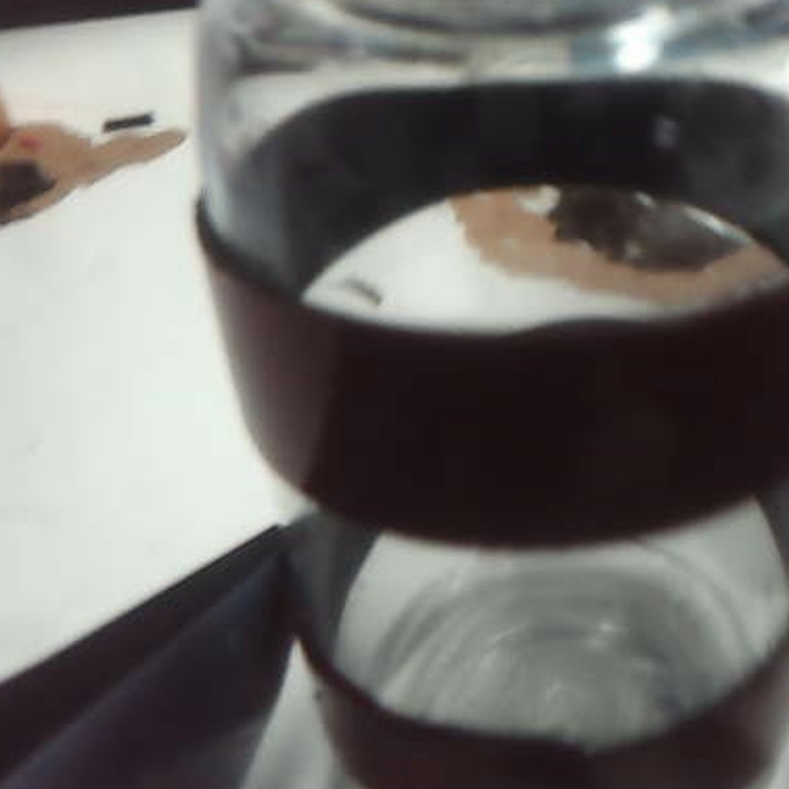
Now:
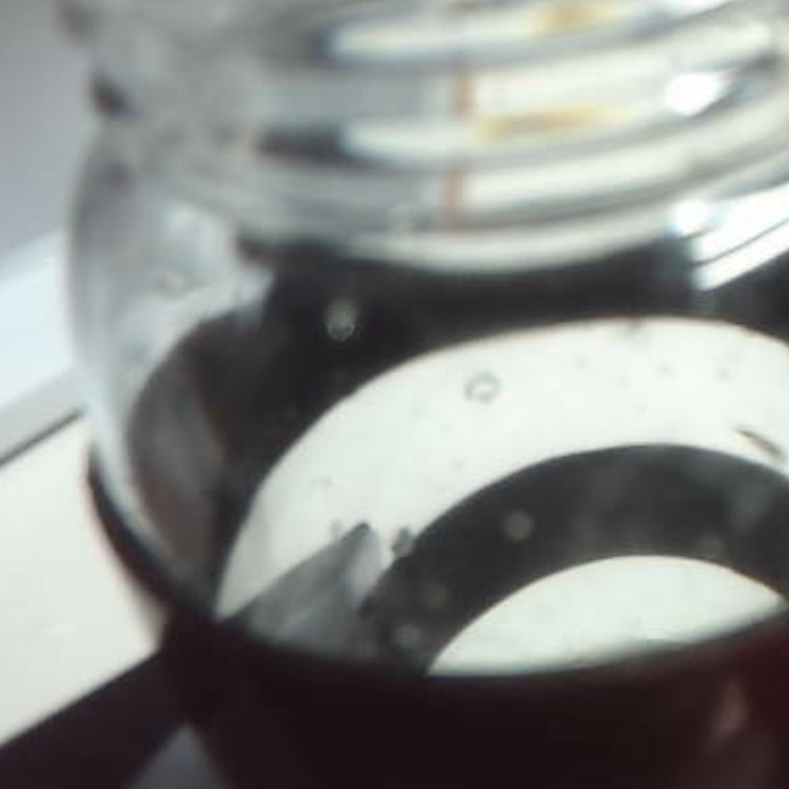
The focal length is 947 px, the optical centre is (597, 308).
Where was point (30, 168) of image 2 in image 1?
out of view
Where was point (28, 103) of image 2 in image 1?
out of view
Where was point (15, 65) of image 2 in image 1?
out of view
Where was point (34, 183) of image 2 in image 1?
out of view
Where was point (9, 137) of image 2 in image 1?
out of view
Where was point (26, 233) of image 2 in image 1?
out of view
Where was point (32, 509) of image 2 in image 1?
out of view
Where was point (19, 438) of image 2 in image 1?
out of view
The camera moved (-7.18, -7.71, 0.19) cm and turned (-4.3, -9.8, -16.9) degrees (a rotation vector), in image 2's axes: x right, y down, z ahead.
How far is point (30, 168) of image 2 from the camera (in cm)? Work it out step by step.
In image 1: out of view, so can't triangulate
Estimated depth ~ 24.5 cm
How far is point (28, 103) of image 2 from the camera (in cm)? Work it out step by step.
In image 1: out of view, so can't triangulate
Estimated depth ~ 23.4 cm
